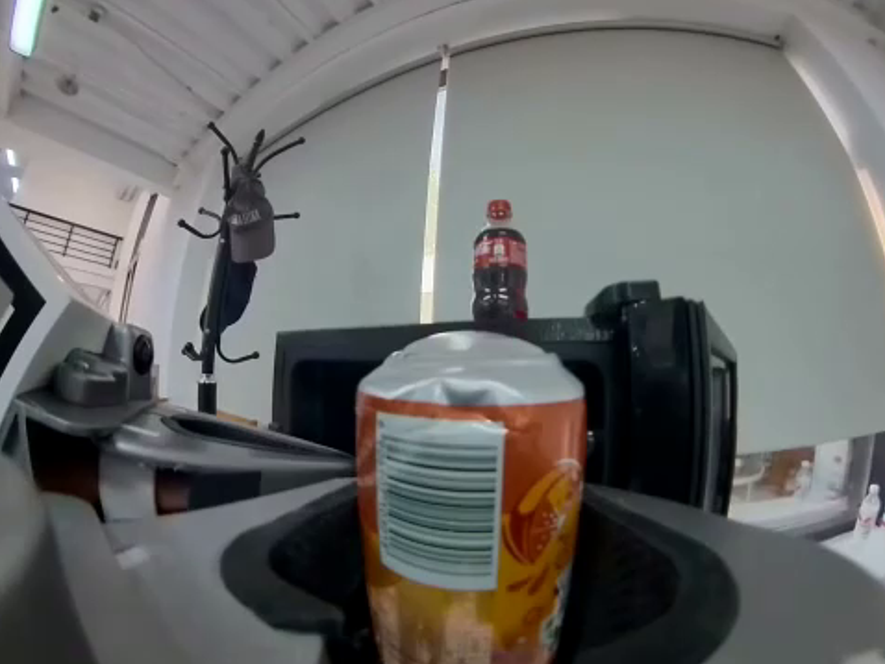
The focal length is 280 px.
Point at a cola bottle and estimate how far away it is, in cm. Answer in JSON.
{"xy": [498, 250], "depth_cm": 28.3}
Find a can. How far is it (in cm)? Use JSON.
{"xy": [471, 422], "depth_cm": 5.3}
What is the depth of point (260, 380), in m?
1.143
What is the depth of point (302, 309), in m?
1.082
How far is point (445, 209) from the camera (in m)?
0.907
